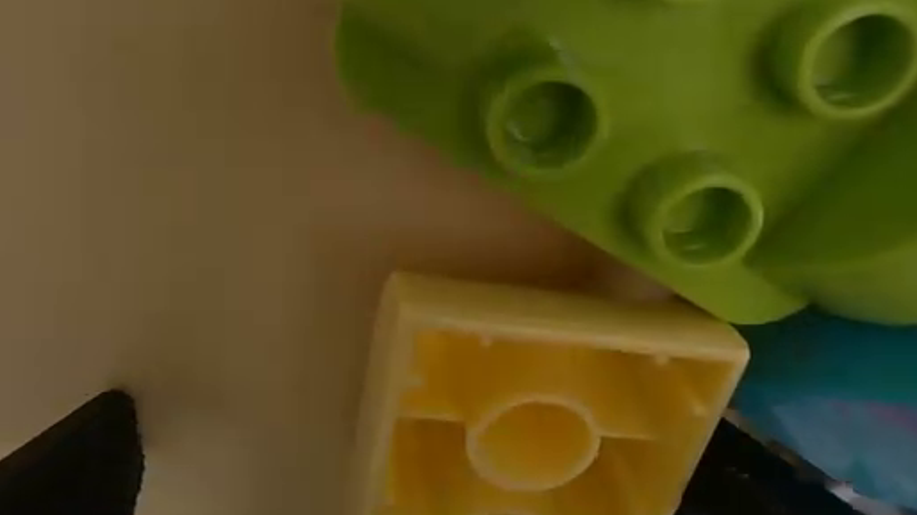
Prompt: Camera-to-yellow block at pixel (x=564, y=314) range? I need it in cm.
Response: 6.3 centimetres

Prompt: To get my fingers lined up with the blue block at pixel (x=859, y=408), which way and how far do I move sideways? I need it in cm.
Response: 4.5 centimetres right

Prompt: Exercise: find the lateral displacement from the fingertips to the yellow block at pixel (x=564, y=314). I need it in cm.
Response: 1.6 centimetres right

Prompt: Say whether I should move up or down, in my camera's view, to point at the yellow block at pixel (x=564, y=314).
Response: up

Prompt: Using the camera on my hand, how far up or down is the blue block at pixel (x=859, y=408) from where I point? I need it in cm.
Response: 2.4 centimetres up

